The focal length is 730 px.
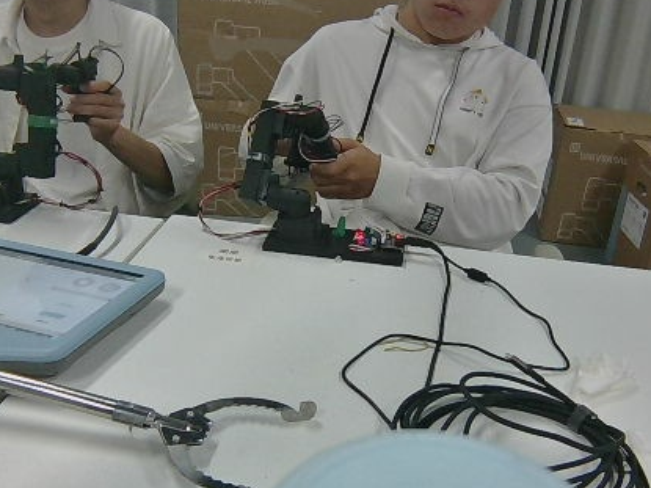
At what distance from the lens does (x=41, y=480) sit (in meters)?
0.597

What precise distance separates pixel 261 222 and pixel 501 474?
992mm

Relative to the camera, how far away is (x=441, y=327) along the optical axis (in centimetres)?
85.8

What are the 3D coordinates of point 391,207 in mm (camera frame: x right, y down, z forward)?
(109, -59, 1206)

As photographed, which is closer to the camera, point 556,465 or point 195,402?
point 556,465

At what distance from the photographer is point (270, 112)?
42.17 inches

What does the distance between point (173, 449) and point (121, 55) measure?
38.75 inches

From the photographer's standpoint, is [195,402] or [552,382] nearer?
[195,402]

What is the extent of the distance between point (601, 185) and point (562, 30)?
0.694m

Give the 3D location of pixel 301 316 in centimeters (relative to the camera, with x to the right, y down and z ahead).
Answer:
(-2.8, 8.6, 86.3)

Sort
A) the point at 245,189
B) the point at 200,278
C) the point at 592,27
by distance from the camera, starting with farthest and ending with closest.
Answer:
the point at 592,27 → the point at 245,189 → the point at 200,278

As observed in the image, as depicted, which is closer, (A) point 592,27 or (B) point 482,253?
(B) point 482,253

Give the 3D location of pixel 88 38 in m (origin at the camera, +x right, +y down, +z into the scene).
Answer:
(-0.438, -0.380, 1.385)

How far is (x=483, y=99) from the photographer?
132.8 centimetres

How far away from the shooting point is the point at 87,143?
1313 mm

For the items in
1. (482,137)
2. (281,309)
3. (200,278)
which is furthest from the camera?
(482,137)

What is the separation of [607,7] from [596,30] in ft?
0.314

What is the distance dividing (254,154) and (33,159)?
1.003ft

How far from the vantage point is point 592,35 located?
2.977 metres

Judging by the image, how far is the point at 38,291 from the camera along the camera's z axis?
32.27 inches

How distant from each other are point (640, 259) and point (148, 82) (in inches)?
70.08

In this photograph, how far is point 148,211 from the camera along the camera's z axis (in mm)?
1399

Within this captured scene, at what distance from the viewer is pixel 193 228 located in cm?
107.8
